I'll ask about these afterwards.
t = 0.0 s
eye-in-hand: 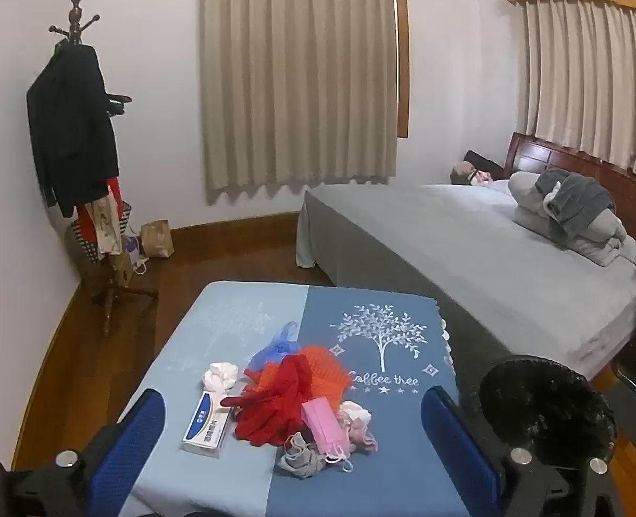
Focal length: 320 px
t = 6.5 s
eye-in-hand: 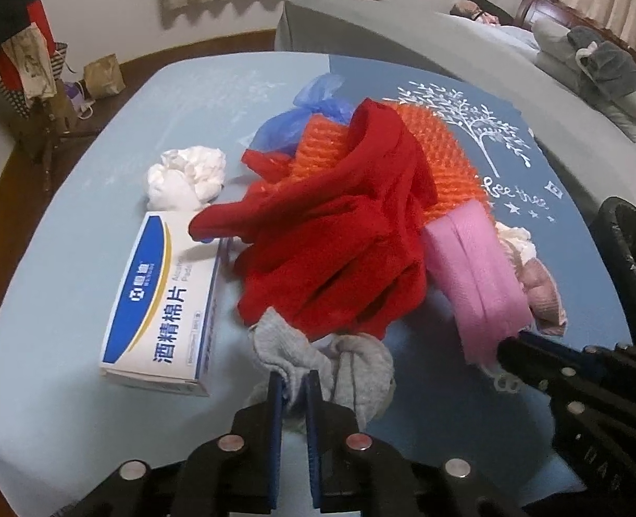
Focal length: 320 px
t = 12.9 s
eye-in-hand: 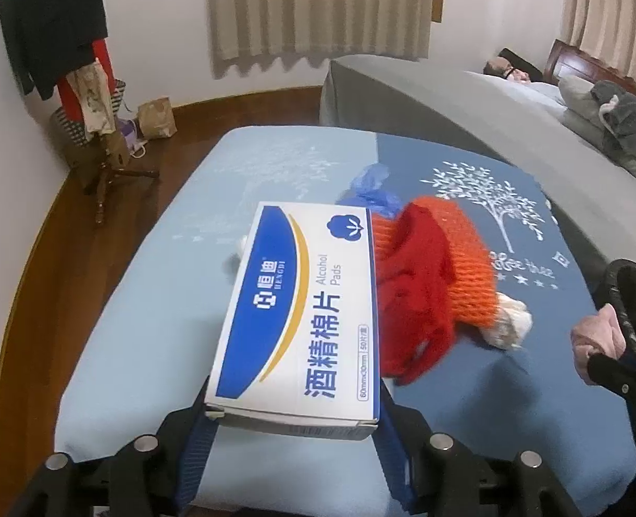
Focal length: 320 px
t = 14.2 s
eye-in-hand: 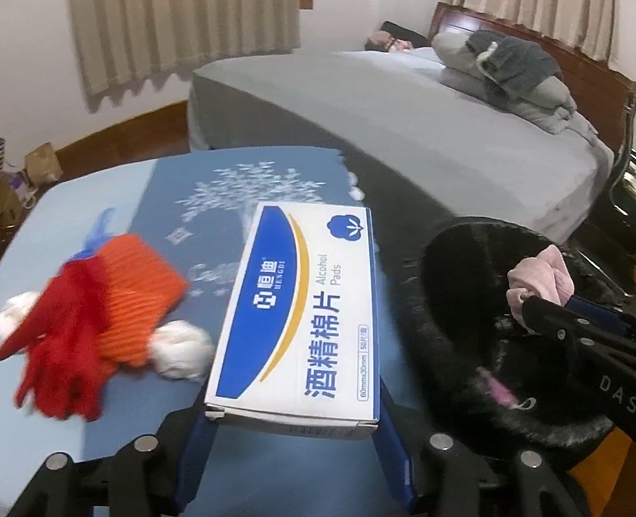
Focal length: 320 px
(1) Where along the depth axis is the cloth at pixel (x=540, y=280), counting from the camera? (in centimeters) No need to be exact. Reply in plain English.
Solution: Maybe 15cm.
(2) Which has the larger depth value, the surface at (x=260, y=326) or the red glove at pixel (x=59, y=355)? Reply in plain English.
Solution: That's the red glove at pixel (x=59, y=355).
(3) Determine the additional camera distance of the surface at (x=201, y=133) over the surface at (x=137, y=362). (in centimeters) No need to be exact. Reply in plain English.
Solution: Around 139cm deeper.
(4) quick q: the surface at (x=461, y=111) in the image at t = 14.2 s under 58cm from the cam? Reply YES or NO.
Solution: NO
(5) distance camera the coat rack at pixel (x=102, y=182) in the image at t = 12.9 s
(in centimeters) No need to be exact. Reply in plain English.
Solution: Around 119cm.
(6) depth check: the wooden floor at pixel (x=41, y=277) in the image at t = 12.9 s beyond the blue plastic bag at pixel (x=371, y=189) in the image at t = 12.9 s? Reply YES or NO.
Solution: YES
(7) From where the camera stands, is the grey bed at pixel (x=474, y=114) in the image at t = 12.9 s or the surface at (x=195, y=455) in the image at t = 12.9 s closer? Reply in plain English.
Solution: Closer: the surface at (x=195, y=455) in the image at t = 12.9 s
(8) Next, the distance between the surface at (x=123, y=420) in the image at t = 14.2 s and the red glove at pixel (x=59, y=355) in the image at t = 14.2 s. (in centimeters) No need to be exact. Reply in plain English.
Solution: It's about 8cm.
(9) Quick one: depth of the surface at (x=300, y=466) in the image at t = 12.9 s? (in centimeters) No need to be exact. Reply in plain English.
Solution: About 18cm from the camera.
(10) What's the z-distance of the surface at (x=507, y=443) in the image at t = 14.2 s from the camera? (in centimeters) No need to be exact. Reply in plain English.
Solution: It's about 19cm away.
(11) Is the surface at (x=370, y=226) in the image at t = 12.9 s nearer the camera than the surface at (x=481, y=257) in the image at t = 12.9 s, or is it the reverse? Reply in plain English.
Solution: The surface at (x=370, y=226) in the image at t = 12.9 s, I think.
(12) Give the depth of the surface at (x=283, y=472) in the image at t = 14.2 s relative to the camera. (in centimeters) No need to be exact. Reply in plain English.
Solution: I'd say 20cm.
